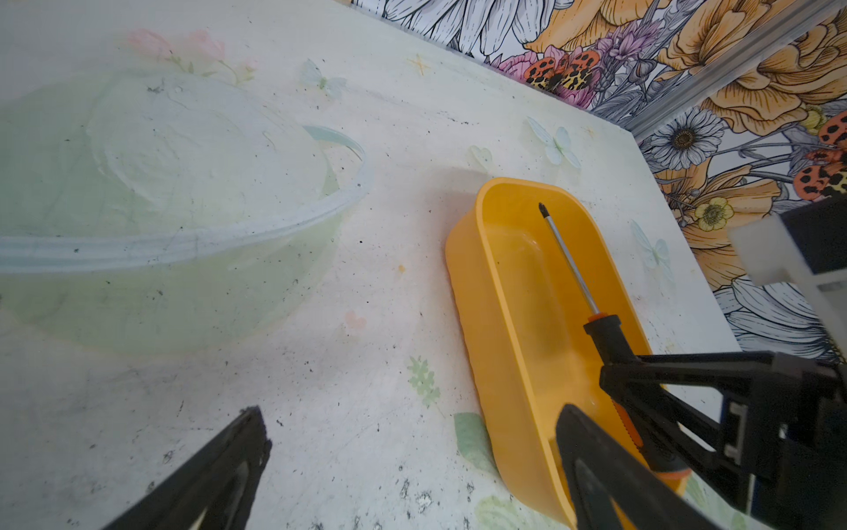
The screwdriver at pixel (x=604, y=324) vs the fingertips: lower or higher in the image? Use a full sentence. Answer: In the image, the screwdriver at pixel (x=604, y=324) appears higher than the fingertips.
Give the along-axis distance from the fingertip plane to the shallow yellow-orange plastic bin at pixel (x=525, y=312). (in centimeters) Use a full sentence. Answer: Only counting the approach direction, the shallow yellow-orange plastic bin at pixel (x=525, y=312) is forward of the fingertip plane by 17.5 centimeters.
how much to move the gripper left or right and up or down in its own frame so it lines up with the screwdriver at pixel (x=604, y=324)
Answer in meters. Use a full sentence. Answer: To line the gripper up with the screwdriver at pixel (x=604, y=324) in its own frame, it should move 0.141 meters to the right and 0.053 meters down.
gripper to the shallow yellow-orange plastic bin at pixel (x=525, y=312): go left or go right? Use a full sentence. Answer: To line up with the shallow yellow-orange plastic bin at pixel (x=525, y=312), the gripper must shift right.
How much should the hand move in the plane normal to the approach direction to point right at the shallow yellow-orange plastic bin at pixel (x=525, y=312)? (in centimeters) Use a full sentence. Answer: The sideways and vertical offset from the gripper's axis to the shallow yellow-orange plastic bin at pixel (x=525, y=312) is 10.7 centimeters to the right and 8.8 centimeters down.
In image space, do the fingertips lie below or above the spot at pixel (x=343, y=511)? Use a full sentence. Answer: The fingertips appear above the spot at pixel (x=343, y=511) in the image.
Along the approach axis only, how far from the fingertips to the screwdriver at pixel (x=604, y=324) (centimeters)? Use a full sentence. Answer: The fingertips would draw even with the screwdriver at pixel (x=604, y=324) after a forward move of 11.3 centimeters.
